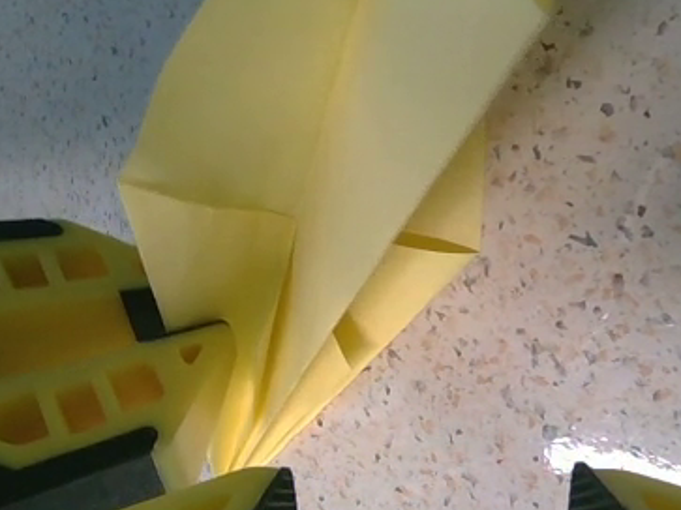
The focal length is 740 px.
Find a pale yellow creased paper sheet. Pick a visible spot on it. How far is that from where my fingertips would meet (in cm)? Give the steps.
Where the fingertips would meet: at (434, 503), depth ~ 9.3 cm
Pale yellow creased paper sheet: at (301, 180), depth ~ 14.5 cm
Ahead = object depth - fingertip depth = 14.5 - 9.3 = 5.2 cm
Right of the fingertips ~ -2.5 cm
Down from the fingertips ~ -4.4 cm
Total distance = sqrt(ahead**2 + right**2 + down**2) = sqrt(5.2**2 + (-2.5)**2 + (-4.4)**2) = 7.3 cm
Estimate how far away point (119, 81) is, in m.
0.24
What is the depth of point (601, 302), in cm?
12.7
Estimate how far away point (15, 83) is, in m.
0.32
